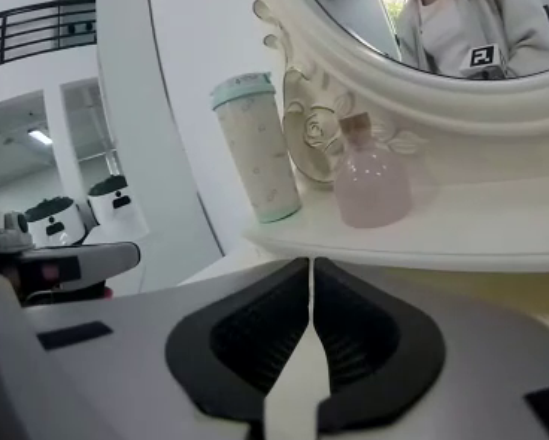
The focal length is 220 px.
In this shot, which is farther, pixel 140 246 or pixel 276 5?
pixel 140 246

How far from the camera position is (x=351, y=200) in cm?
21.1

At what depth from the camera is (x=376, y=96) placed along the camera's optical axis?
7.65 inches

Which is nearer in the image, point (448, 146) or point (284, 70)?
point (448, 146)

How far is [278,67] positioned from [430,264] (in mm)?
319

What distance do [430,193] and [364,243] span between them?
104mm

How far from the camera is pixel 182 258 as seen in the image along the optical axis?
1022 mm

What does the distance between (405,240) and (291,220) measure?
15.2 centimetres

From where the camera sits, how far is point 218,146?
0.665 meters

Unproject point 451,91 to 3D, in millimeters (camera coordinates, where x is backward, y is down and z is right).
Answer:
(-139, -106, 157)

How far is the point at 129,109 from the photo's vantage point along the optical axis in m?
0.795

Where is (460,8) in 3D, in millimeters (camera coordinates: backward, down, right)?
(-103, -188, 172)

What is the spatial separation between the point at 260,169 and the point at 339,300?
0.209 m

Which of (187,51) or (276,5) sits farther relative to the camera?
(187,51)

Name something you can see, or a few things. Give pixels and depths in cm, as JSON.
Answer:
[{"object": "small pink bottle", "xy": [370, 182], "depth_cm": 18.9}, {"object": "mint-lidded tumbler", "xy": [249, 148], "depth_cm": 26.2}]

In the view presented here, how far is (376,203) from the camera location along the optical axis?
7.51 inches

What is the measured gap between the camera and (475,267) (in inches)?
4.54

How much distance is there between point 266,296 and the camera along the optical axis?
3.40 inches
